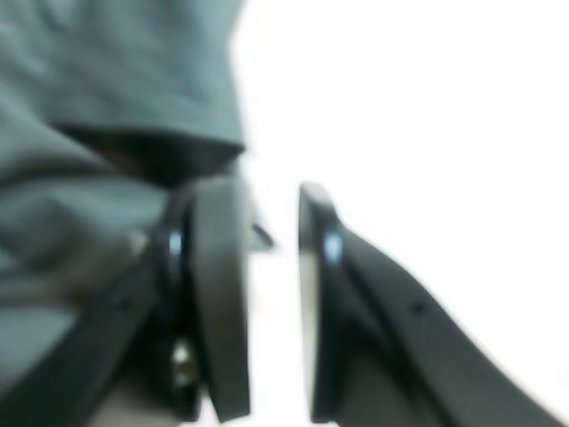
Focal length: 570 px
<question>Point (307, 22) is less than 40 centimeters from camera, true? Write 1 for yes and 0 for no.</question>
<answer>1</answer>
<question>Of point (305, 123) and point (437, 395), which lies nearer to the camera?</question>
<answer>Point (437, 395).</answer>
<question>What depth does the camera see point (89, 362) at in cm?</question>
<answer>7.1 centimeters.</answer>
